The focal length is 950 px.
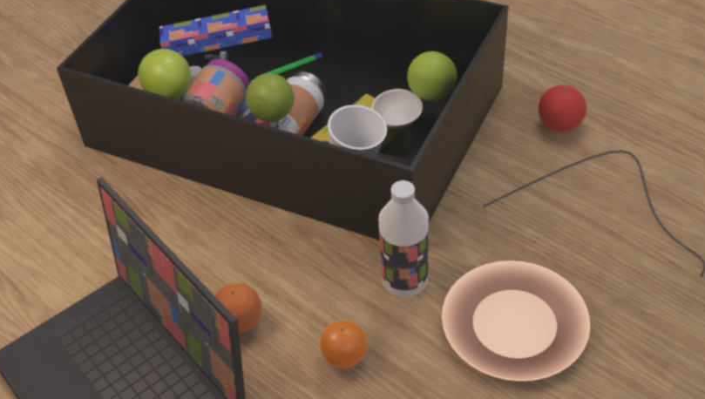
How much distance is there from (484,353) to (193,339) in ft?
1.26

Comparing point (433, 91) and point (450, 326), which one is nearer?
point (450, 326)

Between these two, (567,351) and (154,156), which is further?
(154,156)

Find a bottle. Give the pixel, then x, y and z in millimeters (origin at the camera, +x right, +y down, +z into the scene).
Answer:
(403,242), at (68, 57, 1256)

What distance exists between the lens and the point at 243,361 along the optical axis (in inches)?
50.59

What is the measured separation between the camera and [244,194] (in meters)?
1.49

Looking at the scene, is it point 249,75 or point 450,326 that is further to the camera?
point 249,75

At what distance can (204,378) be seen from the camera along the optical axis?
4.119ft

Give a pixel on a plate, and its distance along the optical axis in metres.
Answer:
(516, 321), 1.300 metres

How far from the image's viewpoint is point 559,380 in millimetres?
1238

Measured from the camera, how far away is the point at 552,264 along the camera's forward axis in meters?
1.37

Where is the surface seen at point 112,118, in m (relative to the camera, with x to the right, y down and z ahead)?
(-0.380, -0.129, 1.498)

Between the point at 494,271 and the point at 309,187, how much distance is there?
29.6 centimetres

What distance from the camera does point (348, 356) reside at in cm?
123.1

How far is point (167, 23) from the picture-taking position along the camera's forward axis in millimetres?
1707

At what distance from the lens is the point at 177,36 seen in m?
1.59

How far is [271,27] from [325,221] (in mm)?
499

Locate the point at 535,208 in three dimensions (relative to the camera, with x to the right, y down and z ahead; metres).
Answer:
(0.279, 0.014, 1.444)

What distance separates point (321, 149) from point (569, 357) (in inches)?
17.23

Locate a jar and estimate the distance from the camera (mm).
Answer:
(219,87), 1495 mm

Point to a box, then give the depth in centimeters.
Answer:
(216, 31), 158.4 centimeters
